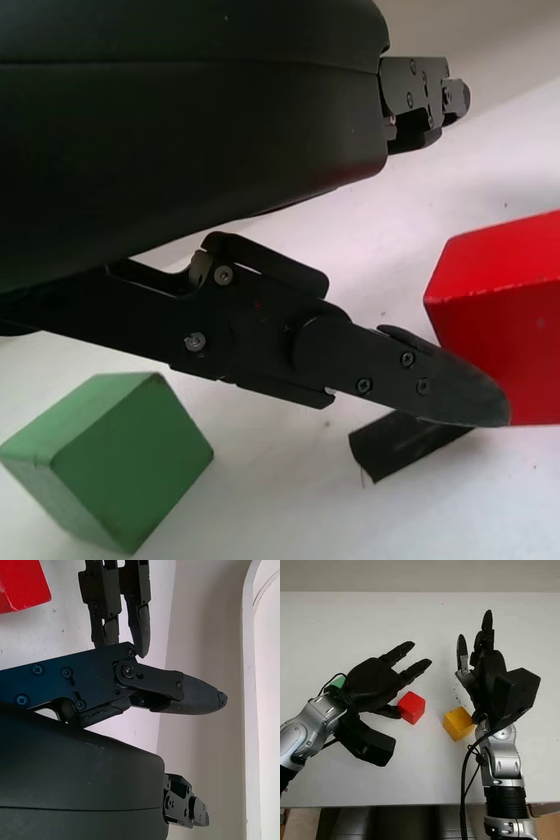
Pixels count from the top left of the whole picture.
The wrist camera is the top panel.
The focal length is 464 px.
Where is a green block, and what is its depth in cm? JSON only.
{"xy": [106, 460], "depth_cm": 14.4}
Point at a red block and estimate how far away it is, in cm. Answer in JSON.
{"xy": [531, 314], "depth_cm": 11.6}
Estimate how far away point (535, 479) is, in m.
0.119
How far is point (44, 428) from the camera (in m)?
0.151
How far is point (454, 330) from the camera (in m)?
0.126
